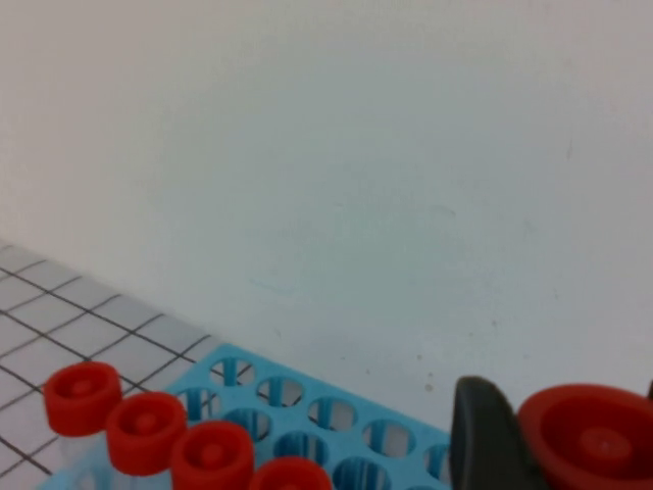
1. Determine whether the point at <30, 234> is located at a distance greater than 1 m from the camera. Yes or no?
no
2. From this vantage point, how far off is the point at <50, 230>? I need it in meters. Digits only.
0.510
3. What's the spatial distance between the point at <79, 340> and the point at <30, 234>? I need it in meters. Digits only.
0.143
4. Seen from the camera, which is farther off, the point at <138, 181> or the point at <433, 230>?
point at <138, 181>
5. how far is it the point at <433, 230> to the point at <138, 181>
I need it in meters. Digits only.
0.218
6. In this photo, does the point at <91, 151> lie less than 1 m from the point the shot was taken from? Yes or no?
yes
